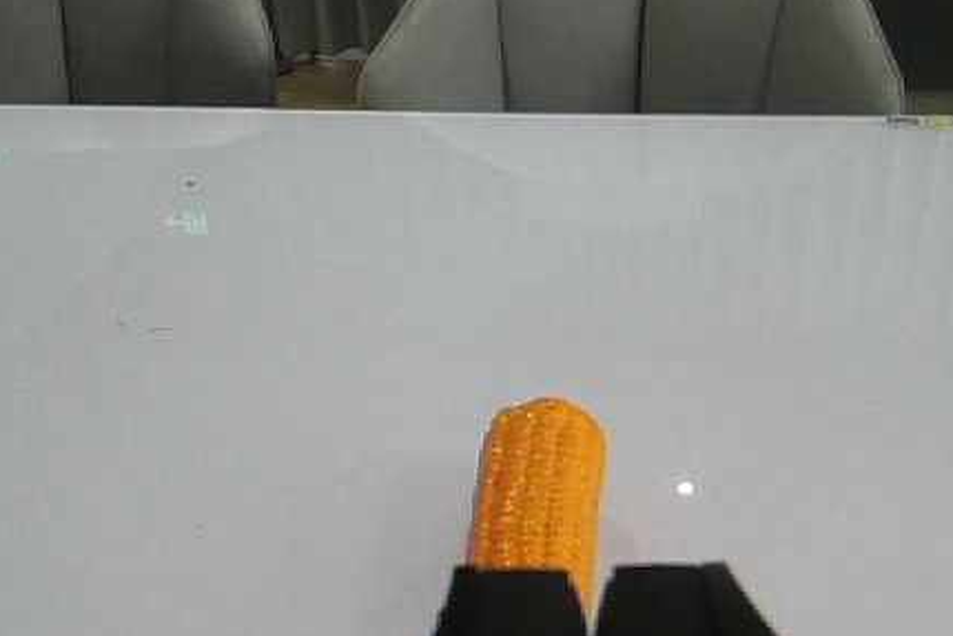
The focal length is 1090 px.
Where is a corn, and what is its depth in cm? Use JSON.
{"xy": [537, 488], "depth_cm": 35.9}
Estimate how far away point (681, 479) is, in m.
0.43
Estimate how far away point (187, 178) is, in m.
0.75
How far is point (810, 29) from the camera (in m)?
0.95
